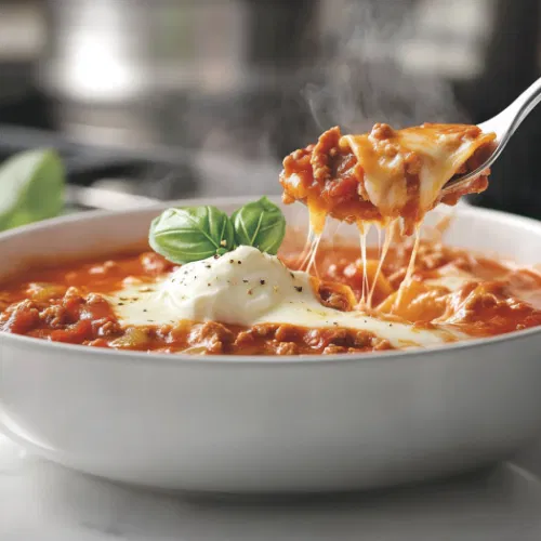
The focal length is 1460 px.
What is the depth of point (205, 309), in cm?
40.6
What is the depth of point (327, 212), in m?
0.425
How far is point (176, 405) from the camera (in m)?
0.327
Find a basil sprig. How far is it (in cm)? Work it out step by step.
Pixel: (216, 231)
Edge pixels: (148, 238), (285, 223)
Size in the image = sqrt((285 - 148)^2 + (238 - 223)^2) = 138 px
Actual size: about 4.2 cm
Depth = focal length * actual size / size in the image = 1460 * 4.2 / 138 = 44.4 cm
